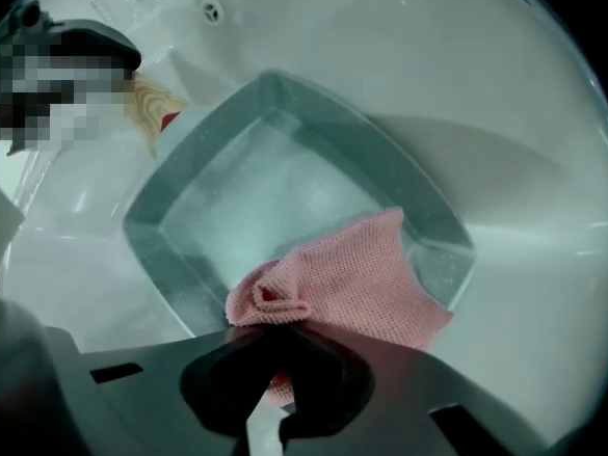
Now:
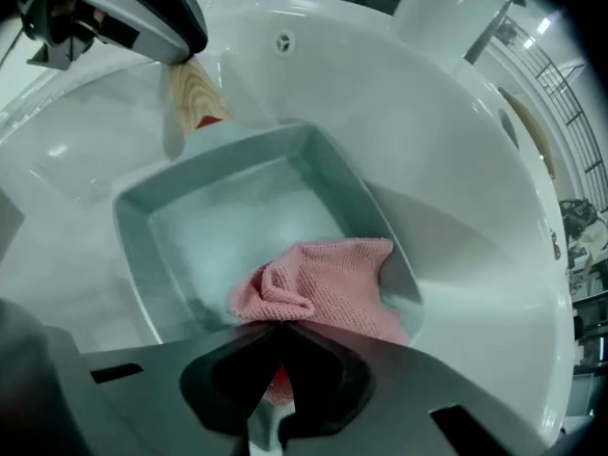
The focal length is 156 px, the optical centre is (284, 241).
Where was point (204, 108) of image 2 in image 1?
[159, 111]
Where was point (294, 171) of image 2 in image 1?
[280, 130]
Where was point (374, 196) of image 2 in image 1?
[382, 127]
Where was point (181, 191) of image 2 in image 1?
[175, 194]
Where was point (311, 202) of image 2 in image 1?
[308, 157]
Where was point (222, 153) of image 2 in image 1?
[193, 142]
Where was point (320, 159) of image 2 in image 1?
[304, 105]
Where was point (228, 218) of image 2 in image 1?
[224, 204]
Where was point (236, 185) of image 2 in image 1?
[223, 167]
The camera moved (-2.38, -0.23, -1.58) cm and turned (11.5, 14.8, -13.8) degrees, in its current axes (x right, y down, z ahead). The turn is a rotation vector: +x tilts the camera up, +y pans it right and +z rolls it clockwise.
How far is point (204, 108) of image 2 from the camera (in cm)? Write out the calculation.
Same point in image 1: (159, 111)
Lens distortion: too large to triangulate
Estimated depth ≈ 8.6 cm
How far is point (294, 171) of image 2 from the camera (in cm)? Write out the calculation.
Same point in image 1: (280, 130)
Lens distortion: too large to triangulate
Estimated depth ≈ 13.9 cm
